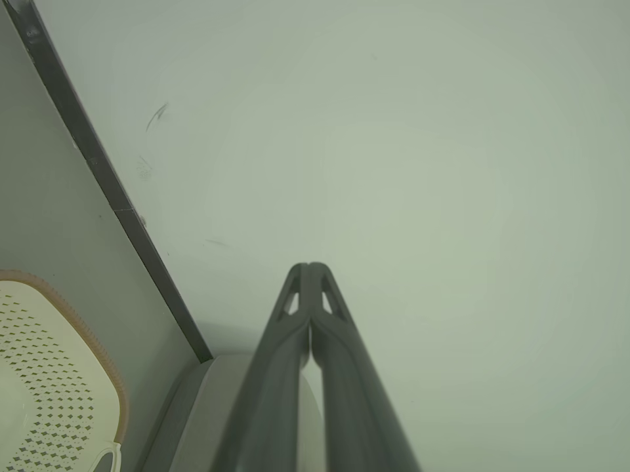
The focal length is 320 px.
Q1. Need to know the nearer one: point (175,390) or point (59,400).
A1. Should be point (59,400).

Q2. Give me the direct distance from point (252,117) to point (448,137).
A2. I'd say 30.9cm.

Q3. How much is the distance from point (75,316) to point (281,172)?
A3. Roughly 35.5cm in a straight line.

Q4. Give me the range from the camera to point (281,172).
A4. Estimated at 54.8cm.

